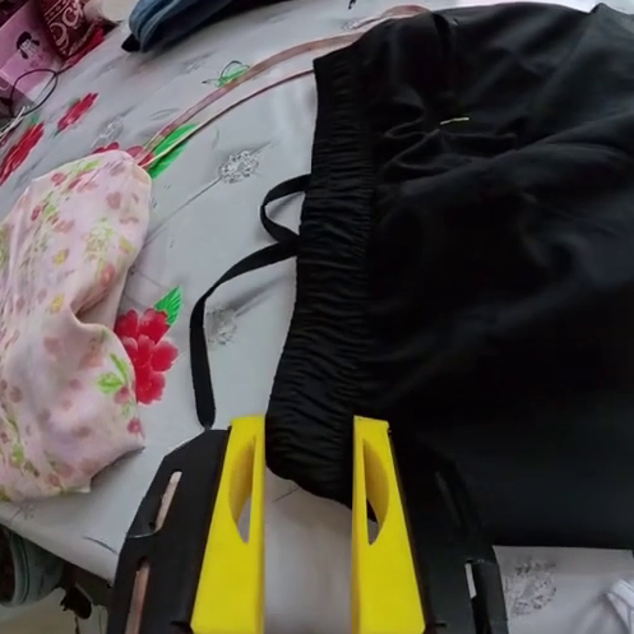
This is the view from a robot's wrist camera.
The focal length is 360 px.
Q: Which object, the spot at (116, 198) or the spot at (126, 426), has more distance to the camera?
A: The spot at (116, 198).
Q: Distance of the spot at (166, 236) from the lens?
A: About 30.6 cm.
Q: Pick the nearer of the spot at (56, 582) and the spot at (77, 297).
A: The spot at (77, 297).
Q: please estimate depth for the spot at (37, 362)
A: About 19.4 cm.
